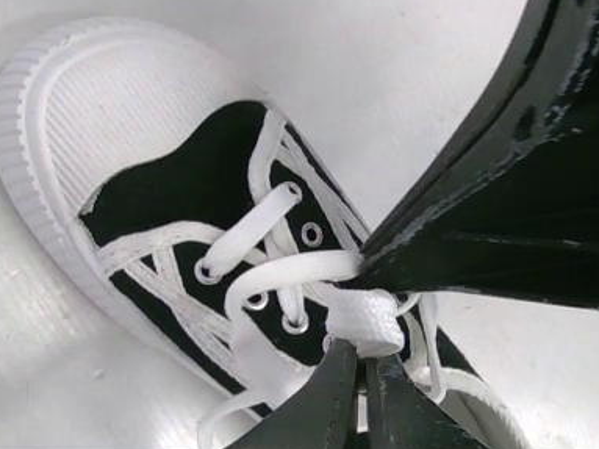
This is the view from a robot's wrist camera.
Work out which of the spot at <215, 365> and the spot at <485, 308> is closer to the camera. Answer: Closer: the spot at <215, 365>
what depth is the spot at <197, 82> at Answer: I'd say 20.9 cm.
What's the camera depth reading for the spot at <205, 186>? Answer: Looks like 20.1 cm.
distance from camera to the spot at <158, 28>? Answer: Its depth is about 20.8 cm.
